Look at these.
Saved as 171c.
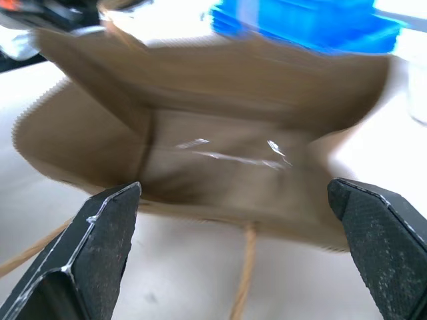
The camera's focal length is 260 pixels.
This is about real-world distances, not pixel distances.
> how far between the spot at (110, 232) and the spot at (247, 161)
0.157 metres
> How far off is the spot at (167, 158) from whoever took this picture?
0.222 metres
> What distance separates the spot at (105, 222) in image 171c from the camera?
0.071 metres
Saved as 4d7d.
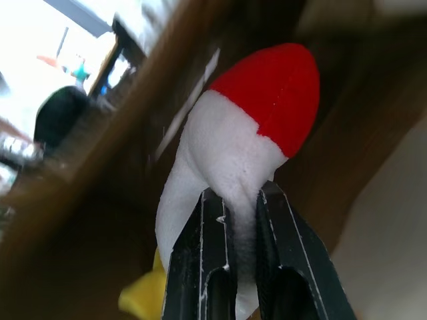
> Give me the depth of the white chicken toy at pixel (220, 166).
0.077 metres
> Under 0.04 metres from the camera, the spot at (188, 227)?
nope
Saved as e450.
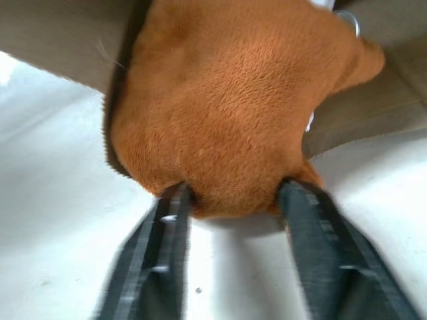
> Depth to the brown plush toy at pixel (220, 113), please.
0.090 metres
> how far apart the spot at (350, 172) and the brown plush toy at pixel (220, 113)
0.065 metres
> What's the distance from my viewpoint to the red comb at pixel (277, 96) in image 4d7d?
0.079 metres
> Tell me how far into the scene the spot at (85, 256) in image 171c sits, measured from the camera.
0.061 metres
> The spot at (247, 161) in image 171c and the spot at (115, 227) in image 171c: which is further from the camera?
the spot at (247, 161) in image 171c
